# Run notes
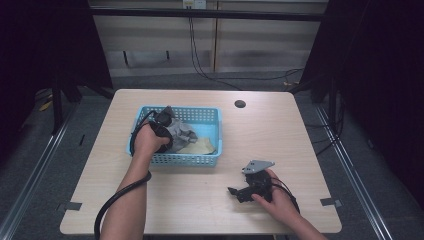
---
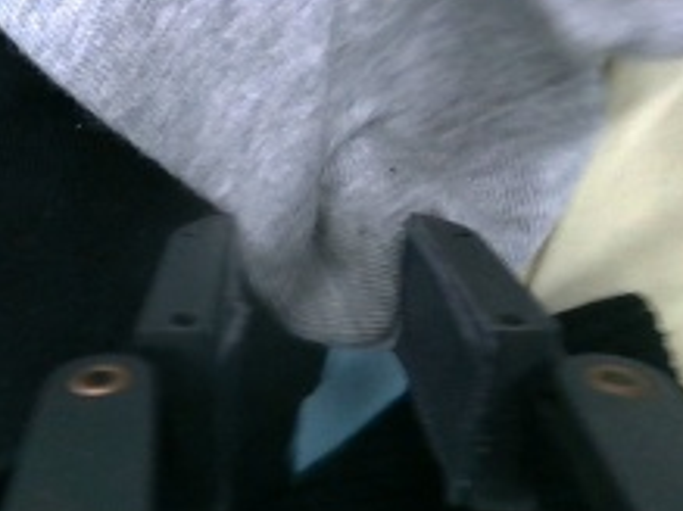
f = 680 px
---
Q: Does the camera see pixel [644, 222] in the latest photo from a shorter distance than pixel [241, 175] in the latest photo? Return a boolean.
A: False
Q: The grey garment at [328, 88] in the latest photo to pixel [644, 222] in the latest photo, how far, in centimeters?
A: 6.8 cm.
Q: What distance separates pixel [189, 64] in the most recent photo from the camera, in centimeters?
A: 9.4 cm.
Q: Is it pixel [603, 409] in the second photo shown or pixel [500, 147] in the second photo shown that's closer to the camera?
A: Pixel [603, 409] in the second photo shown.
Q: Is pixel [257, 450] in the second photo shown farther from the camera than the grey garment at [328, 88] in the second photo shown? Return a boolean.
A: True
